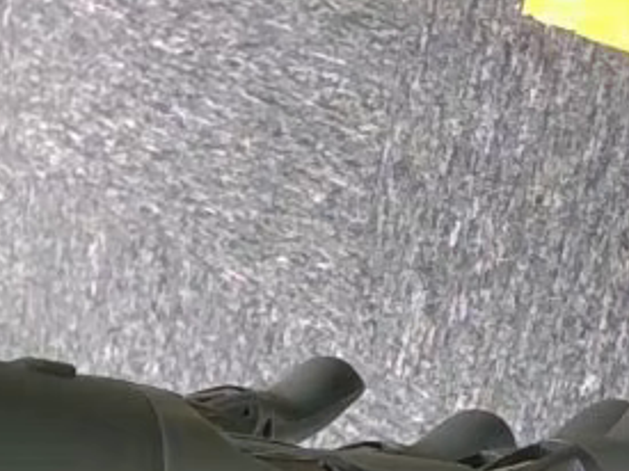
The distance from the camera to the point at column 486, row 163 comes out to 33.6 in.
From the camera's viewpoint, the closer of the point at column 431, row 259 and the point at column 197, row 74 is the point at column 431, row 259.
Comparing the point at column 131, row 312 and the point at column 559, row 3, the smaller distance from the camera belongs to the point at column 559, row 3.
